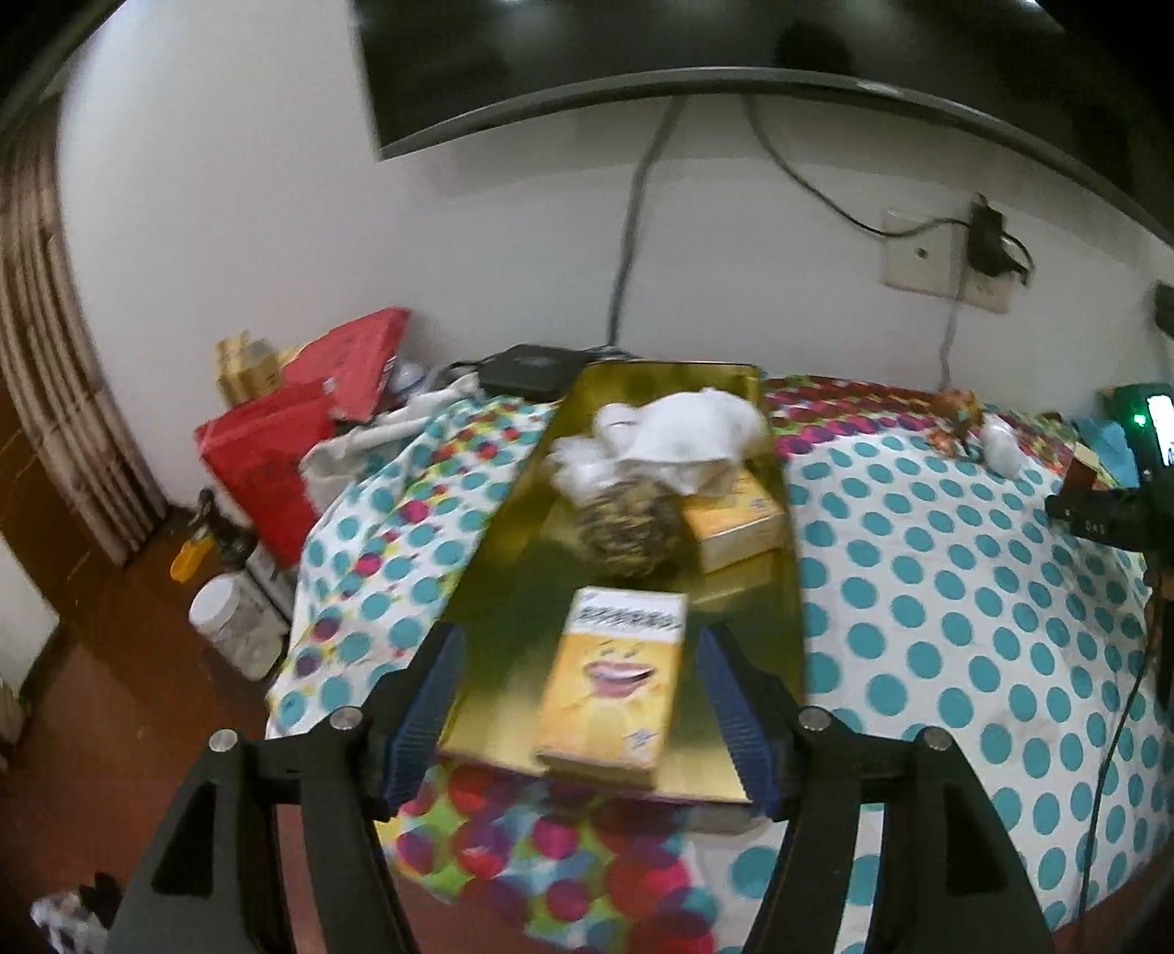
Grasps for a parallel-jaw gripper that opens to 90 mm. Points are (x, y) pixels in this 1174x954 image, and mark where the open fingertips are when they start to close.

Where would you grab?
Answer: [[528, 724], [705, 689]]

